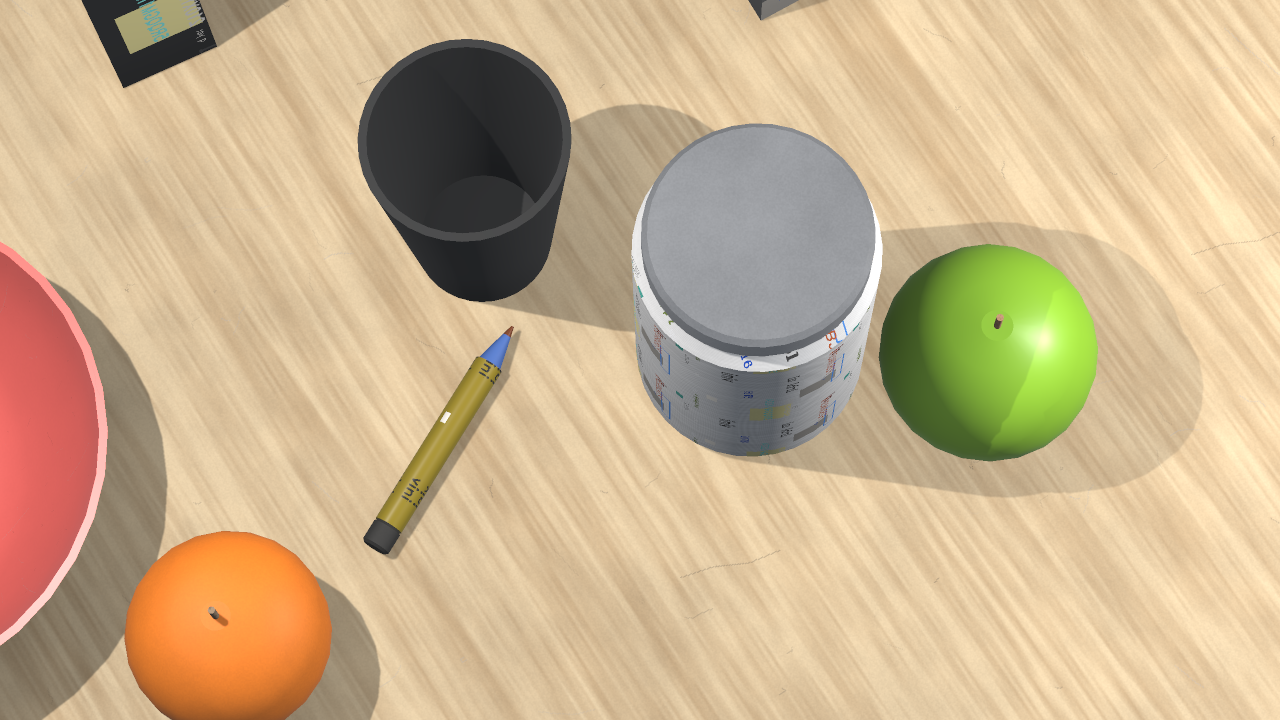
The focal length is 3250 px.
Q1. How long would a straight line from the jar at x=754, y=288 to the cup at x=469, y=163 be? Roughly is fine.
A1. around 7 in

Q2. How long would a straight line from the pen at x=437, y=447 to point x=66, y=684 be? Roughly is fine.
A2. around 6 in

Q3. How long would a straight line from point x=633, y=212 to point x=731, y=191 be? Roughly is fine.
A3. around 6 in

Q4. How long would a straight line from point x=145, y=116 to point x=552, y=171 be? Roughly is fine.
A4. around 7 in

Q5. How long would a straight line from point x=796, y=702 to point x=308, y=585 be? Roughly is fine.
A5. around 7 in

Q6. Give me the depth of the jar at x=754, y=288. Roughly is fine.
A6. around 41 in

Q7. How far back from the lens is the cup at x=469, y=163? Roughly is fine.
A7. around 47 in

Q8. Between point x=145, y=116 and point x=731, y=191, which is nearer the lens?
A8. point x=731, y=191

